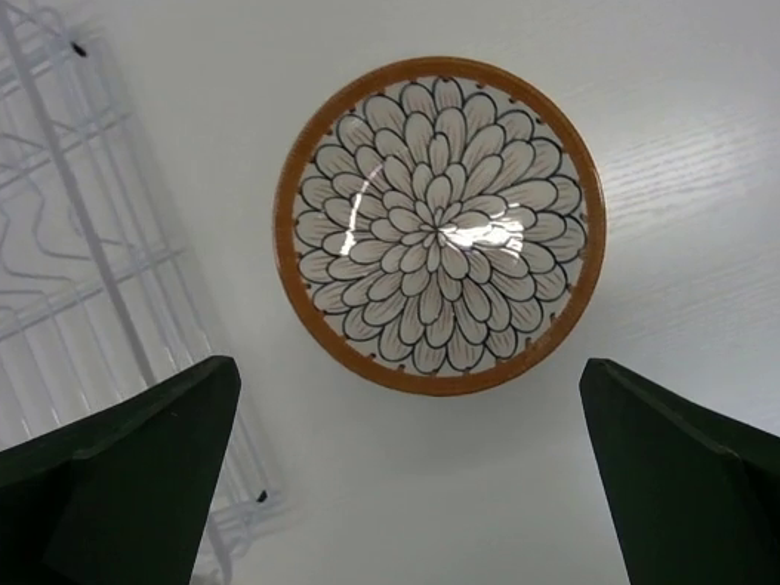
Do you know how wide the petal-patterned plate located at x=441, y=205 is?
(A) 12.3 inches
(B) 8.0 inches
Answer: B
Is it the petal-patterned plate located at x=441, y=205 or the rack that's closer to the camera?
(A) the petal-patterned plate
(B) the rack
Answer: A
